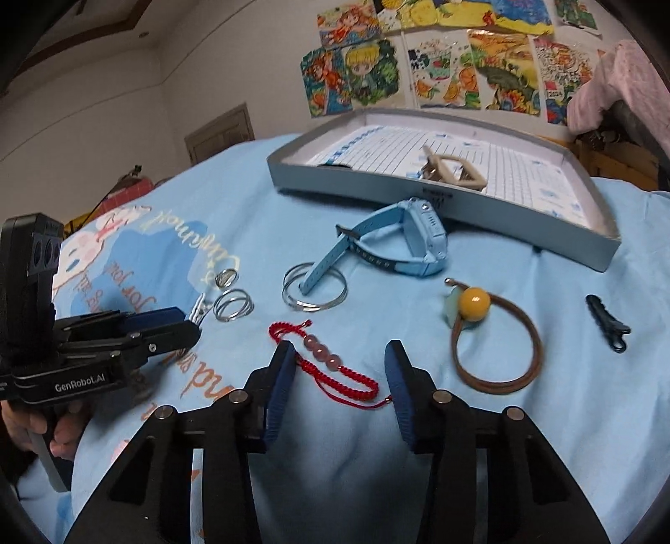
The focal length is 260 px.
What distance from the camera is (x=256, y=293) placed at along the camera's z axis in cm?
18.0

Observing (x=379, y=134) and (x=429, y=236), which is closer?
(x=429, y=236)

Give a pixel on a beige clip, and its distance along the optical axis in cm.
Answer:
(454, 170), 19.1 cm

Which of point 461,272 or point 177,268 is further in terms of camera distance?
point 177,268

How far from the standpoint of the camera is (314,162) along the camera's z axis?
296mm

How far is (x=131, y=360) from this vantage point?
10.1 centimetres

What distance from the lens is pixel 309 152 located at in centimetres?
30.4

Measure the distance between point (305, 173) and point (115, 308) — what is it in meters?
0.217

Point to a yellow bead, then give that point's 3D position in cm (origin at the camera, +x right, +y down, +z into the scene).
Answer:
(475, 305), at (7.2, 1.2, 12.0)

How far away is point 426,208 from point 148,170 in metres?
2.519

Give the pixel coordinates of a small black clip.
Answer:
[609, 322]

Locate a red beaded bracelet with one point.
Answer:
(331, 364)

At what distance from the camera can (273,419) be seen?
0.249 feet

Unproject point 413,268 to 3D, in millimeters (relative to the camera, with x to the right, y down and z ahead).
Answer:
(52, -9, 171)

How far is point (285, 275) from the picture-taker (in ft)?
0.620

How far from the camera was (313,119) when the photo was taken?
1.133 metres

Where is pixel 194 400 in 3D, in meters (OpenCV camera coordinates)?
(-0.067, 0.056, 0.100)

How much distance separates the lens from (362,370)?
0.369ft

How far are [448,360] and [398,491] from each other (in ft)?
0.219

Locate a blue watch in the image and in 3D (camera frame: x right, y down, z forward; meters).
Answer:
(402, 239), at (0.051, -0.034, 0.196)

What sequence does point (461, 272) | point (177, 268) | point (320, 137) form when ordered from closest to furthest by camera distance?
1. point (461, 272)
2. point (177, 268)
3. point (320, 137)

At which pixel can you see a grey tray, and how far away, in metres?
(460, 207), 0.171 metres

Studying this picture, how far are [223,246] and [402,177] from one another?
17.2 centimetres
